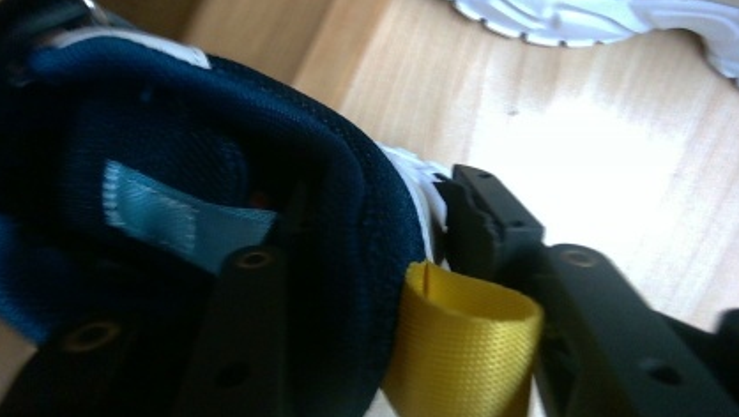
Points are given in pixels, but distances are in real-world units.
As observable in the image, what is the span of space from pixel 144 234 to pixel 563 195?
159mm

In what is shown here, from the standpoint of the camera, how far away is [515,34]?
0.549 ft

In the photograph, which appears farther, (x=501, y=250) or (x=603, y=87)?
(x=603, y=87)

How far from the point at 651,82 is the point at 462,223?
0.455ft

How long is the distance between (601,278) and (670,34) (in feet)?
0.530

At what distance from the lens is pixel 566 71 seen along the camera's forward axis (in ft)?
0.555

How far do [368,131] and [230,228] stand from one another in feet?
0.297

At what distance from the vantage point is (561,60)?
0.169 meters

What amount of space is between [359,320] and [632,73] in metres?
0.173

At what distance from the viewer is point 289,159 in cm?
9.6

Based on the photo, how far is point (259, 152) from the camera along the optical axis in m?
0.098

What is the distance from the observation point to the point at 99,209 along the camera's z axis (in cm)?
10.1

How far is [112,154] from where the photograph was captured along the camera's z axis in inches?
3.84

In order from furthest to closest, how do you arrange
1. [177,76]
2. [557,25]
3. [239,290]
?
[557,25] → [177,76] → [239,290]

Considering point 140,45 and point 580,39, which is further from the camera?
point 580,39

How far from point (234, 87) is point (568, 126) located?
0.143 m

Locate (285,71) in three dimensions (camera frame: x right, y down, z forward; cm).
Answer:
(-3.8, -6.2, 17.4)

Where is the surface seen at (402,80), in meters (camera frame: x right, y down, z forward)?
(0.015, -0.058, 0.172)

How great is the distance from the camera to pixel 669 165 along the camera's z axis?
0.542 feet

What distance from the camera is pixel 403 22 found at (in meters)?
0.173

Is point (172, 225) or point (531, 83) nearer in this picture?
point (172, 225)

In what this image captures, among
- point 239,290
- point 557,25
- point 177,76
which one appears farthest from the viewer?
point 557,25

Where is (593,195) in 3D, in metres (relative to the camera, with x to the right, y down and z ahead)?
(0.097, -0.006, 0.166)
